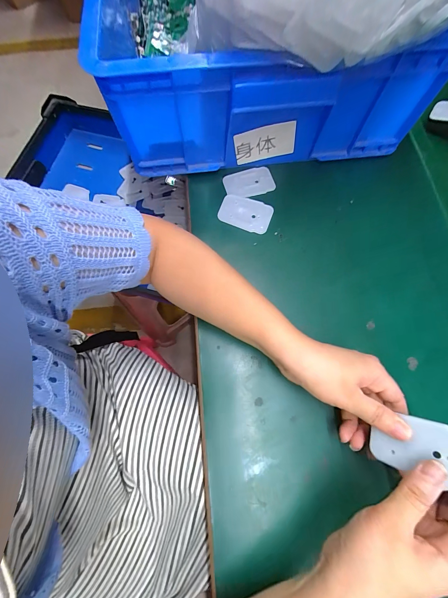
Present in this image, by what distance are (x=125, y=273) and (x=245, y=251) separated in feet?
0.550

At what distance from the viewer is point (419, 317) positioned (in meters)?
0.315

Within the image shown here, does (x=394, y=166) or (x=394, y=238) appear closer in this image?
(x=394, y=238)

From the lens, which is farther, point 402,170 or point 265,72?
point 402,170

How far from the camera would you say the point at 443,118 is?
1.274 feet

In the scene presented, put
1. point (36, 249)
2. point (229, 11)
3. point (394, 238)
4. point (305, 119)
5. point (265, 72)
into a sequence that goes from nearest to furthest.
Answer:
point (36, 249) < point (229, 11) < point (265, 72) < point (305, 119) < point (394, 238)

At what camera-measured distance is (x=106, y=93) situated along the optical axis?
10.43 inches

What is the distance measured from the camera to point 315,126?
0.325 metres

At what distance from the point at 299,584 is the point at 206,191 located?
414mm

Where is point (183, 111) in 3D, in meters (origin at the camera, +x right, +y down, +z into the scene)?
(-0.045, -0.208, 0.293)

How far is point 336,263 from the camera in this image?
0.334 metres

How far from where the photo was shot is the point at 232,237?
0.360m

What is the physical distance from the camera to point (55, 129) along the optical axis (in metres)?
0.762

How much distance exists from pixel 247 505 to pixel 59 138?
0.991 metres

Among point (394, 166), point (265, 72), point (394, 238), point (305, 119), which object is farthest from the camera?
point (394, 166)

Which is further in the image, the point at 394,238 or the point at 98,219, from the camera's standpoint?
the point at 394,238

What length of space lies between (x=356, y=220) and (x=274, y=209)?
0.372 ft

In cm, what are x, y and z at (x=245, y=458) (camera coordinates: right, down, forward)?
(2.2, 16.3, 27.1)

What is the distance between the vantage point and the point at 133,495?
403 mm

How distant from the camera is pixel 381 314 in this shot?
31.5 centimetres

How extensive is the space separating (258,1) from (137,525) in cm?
63.1

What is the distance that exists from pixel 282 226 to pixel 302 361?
0.644ft

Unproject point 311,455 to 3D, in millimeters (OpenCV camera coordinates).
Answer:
(89, 161, 271)
